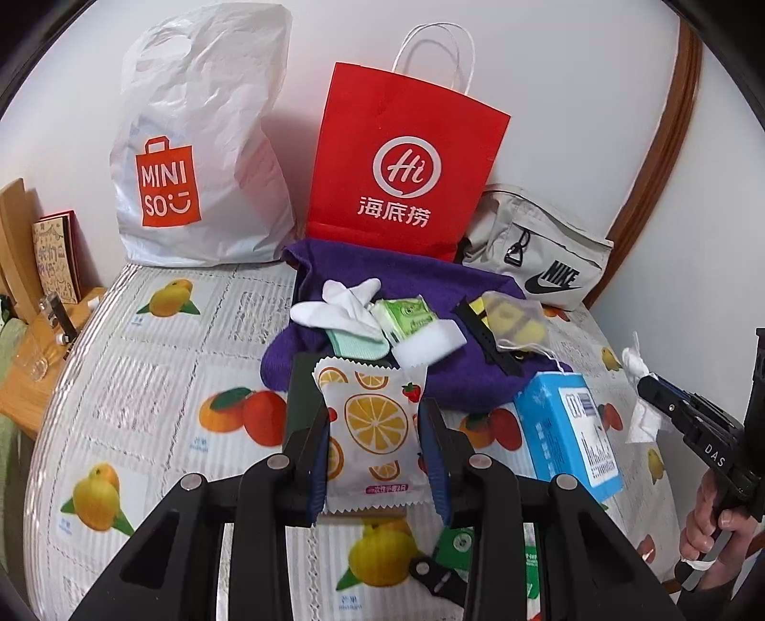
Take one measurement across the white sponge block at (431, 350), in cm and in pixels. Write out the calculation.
Actual size: about 3.1 cm
Endpoints: (419, 330), (438, 361)
Apparent size = sqrt((438 - 419)^2 + (361 - 330)^2) = 36 px
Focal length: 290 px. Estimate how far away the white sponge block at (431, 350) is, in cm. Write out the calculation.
Depth = focal length * actual size / apparent size = 290 * 3.1 / 36 = 25.0 cm
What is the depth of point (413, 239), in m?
0.40
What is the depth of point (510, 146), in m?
0.41
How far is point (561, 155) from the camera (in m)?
0.42
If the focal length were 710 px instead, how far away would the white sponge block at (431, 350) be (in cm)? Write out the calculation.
Depth = focal length * actual size / apparent size = 710 * 3.1 / 36 = 61.1 cm
